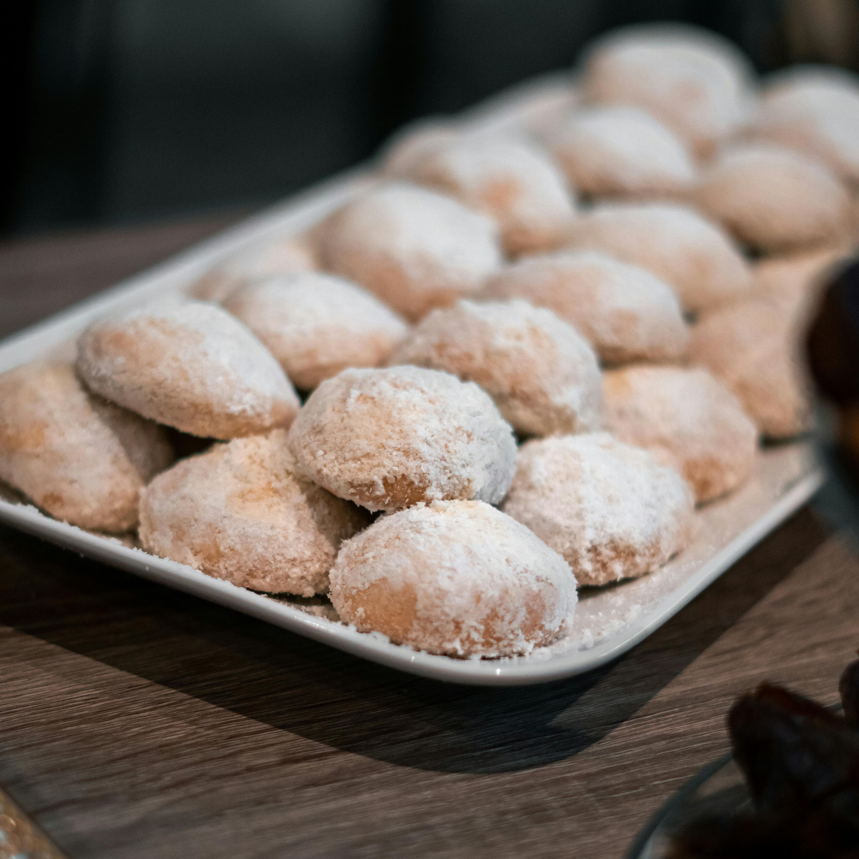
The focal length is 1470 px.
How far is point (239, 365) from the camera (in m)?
0.30
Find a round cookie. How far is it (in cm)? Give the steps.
Pixel: (454, 581)
Opposite edges: (332, 568), (575, 595)
Size in the image = √((575 − 332)² + (595 − 568)²) = 244 px
True size ≈ 4.4 cm
Distance = focal length × true size ÷ size in the image = 1470 × 4.4 ÷ 244 = 26.5 cm
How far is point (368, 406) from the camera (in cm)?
28.2
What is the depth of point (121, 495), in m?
0.30
